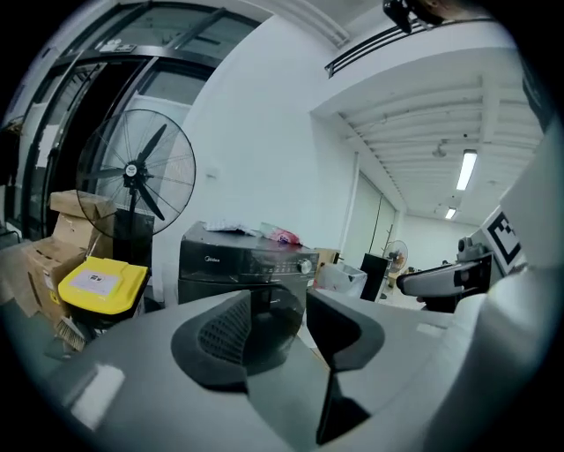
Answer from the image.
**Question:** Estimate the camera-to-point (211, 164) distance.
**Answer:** About 958 millimeters

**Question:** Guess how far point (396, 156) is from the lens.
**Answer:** About 1888 millimeters

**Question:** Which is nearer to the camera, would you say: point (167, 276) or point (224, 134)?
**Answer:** Point (167, 276)

